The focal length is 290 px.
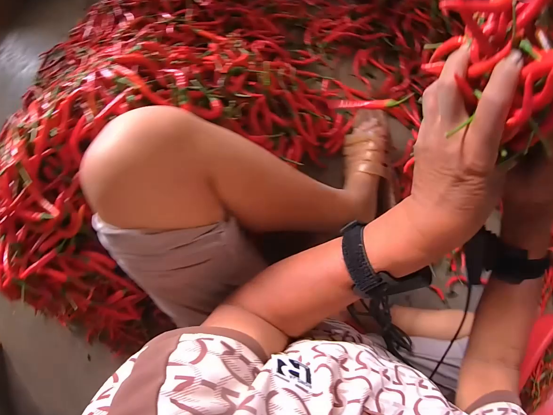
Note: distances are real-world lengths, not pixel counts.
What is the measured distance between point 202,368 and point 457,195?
0.674 feet

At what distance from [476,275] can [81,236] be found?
50.5 cm

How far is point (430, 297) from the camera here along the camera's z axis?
1.862ft

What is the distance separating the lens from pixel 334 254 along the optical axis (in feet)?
0.81

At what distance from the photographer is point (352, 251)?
0.770 ft

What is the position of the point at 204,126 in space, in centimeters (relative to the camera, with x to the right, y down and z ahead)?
(-7.0, -7.9, 26.9)

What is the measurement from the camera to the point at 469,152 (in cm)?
16.0

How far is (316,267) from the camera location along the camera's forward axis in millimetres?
253

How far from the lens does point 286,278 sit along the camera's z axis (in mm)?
264

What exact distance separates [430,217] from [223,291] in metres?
0.23

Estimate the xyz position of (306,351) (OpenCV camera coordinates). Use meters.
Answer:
(0.027, 0.127, 0.233)

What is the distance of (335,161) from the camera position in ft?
1.81

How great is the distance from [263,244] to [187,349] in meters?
0.27

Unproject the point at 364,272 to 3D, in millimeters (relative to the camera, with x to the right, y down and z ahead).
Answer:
(72, 52, 224)

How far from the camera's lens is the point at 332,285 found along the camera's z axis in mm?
244

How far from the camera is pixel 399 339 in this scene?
1.400ft
